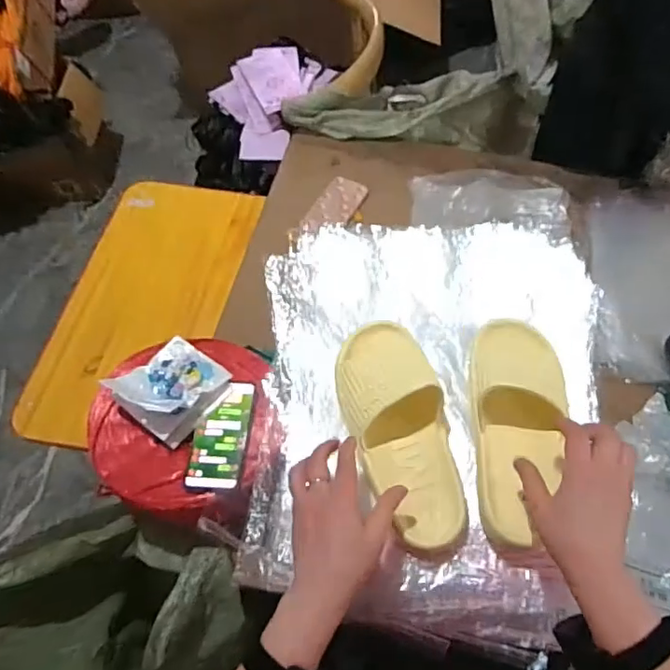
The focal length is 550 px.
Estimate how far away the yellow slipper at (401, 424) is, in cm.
59.2
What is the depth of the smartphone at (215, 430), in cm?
77.6
